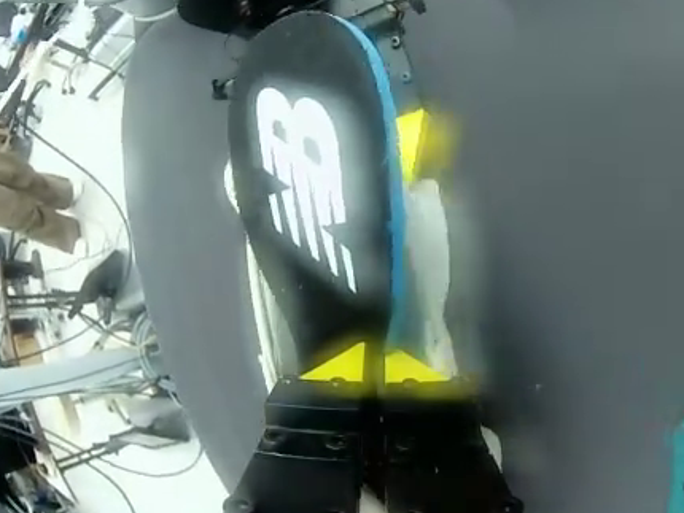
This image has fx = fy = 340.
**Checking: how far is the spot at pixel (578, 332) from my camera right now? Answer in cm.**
16.7 cm

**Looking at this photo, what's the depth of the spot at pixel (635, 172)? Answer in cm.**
14.8 cm

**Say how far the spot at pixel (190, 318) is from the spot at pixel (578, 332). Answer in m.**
0.295 m

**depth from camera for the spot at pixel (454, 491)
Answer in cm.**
5.6 cm

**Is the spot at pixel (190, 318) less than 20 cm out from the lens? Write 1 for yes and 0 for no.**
0

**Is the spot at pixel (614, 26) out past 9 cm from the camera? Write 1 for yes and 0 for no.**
1

